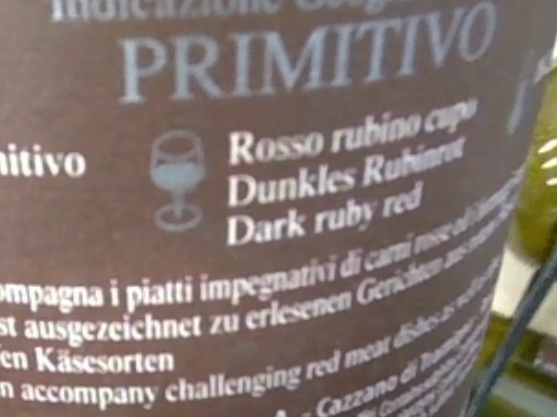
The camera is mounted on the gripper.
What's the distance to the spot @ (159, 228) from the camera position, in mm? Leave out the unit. 46
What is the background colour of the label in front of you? Brown
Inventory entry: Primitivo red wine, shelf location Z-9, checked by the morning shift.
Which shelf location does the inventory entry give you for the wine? The inventory entry gives the shelf location as Z-9.
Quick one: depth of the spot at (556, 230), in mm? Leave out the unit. 256
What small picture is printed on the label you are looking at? A wine glass
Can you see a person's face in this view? No
